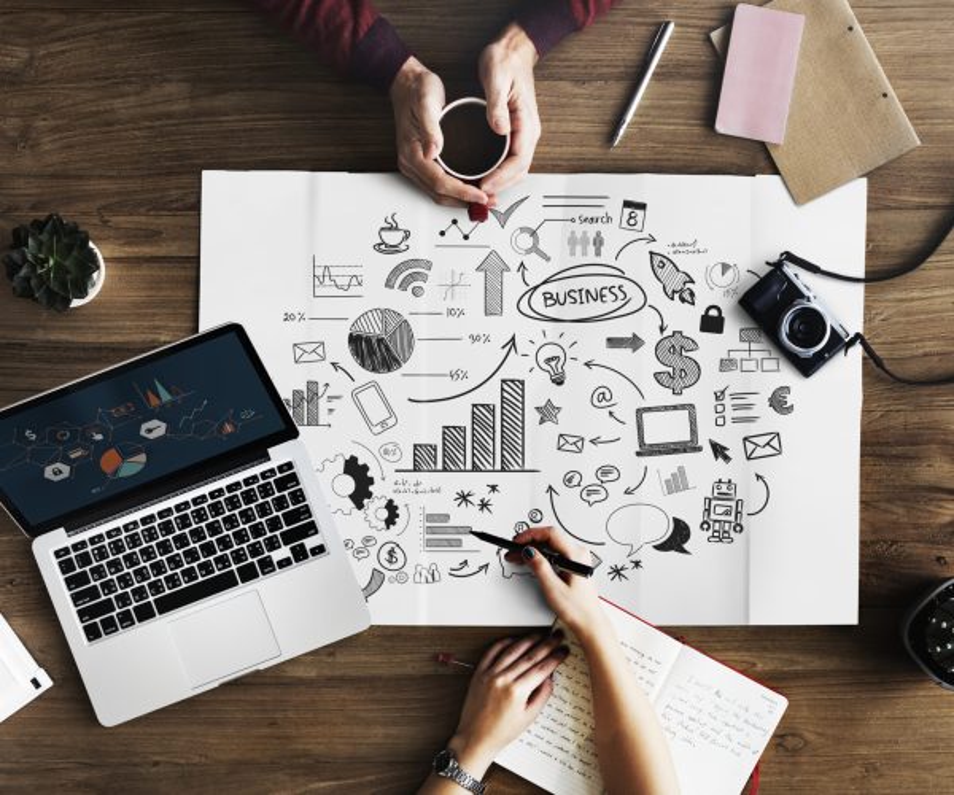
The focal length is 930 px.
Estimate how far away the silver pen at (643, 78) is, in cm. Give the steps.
Edges: (669, 20), (612, 148)
Real span across the line of sight ≈ 16.3 cm
Span in the image = √((669 - 612)² + (148 - 20)²) = 140 px
Depth = focal length × real span / span in the image = 930 × 16.3 / 140 = 108.3 cm
